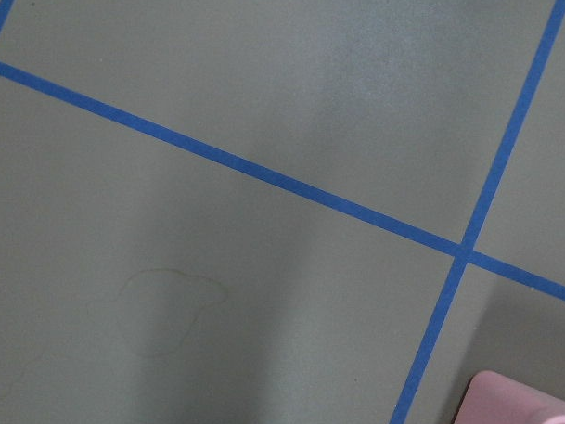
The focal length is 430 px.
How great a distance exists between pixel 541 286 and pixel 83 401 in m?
0.35

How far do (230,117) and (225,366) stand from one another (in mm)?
187

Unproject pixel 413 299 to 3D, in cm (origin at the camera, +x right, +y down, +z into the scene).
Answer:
(9.7, 6.5, 31.8)

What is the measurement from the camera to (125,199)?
328 mm

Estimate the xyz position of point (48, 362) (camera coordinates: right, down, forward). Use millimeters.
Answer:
(-177, 114, 327)

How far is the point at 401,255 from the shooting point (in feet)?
1.05

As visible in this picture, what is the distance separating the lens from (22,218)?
33.1 cm

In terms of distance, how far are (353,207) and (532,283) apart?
0.14 m

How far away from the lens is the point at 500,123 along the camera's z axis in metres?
0.32

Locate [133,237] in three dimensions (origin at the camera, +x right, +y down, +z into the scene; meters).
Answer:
(-0.113, 0.020, 0.327)

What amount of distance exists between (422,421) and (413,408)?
0.038 feet

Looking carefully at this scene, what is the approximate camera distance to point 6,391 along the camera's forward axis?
32.7 cm

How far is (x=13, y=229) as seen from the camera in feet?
1.08

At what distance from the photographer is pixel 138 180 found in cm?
32.8

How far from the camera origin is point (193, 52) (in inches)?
12.99

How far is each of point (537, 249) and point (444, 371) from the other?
0.374 feet

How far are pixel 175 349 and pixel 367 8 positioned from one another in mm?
296

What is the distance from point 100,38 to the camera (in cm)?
33.3
